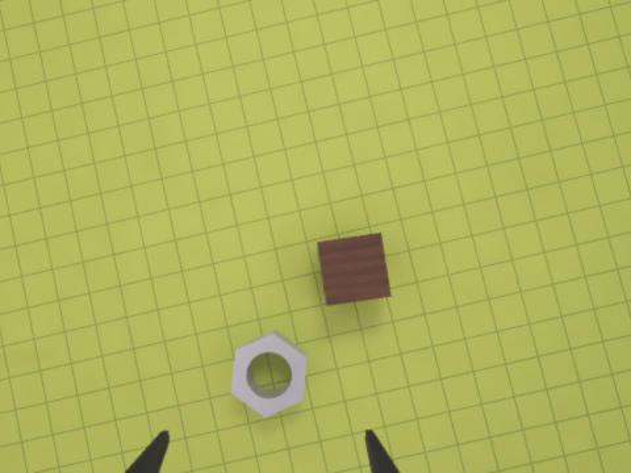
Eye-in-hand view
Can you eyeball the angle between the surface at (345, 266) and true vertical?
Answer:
90°
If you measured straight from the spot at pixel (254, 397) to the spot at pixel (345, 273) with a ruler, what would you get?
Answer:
82 millimeters
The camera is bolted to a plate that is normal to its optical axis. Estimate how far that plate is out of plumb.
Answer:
86°
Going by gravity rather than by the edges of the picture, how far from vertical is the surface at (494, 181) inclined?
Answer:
90°
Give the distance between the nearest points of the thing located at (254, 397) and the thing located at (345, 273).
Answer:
29 millimeters
